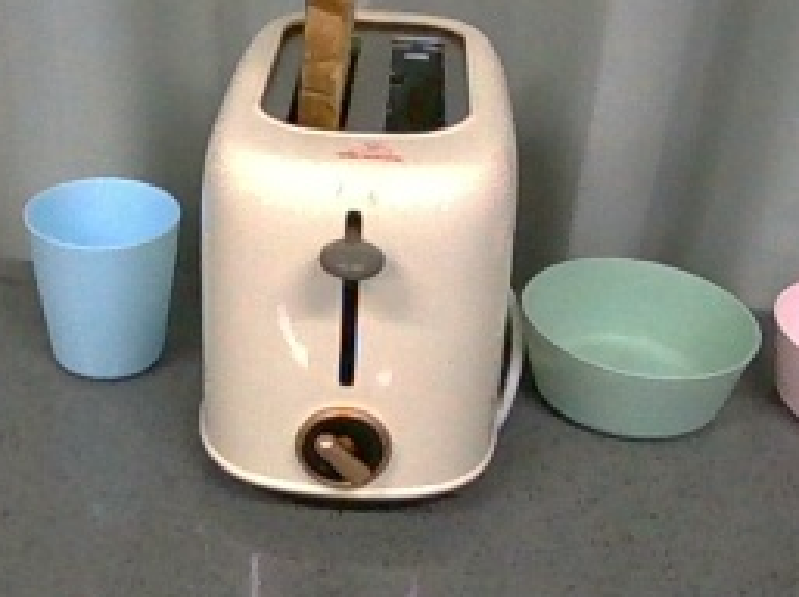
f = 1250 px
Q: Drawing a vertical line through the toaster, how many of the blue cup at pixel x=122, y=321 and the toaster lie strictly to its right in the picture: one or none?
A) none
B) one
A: A
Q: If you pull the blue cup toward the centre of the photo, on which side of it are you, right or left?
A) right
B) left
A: A
